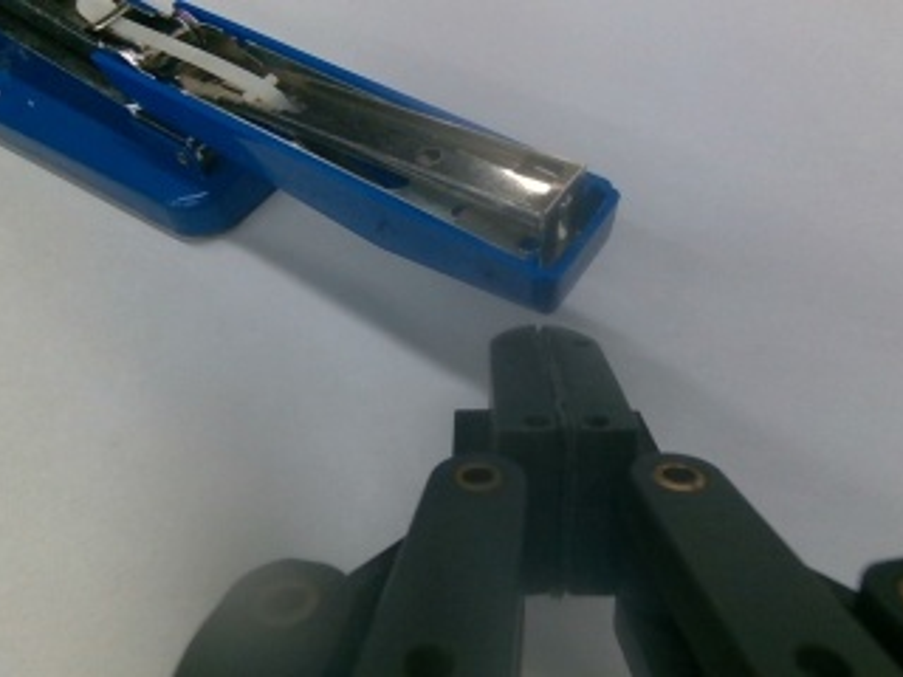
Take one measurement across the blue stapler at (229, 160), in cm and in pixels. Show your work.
True size ≈ 4.7 cm
Opposite edges: (199, 236), (278, 43)
Size in pixels = √((278 − 199)² + (236 − 43)²) = 209 px
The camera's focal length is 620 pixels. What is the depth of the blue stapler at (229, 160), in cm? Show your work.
Depth = focal length × true size / size in pixels = 620 × 4.7 / 209 = 13.9 cm
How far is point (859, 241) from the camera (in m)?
0.142
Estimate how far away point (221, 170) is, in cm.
14.1
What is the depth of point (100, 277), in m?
0.139
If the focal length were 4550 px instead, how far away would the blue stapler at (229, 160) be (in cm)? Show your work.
Depth = focal length × true size / size in pixels = 4550 × 4.7 / 209 = 102.3 cm
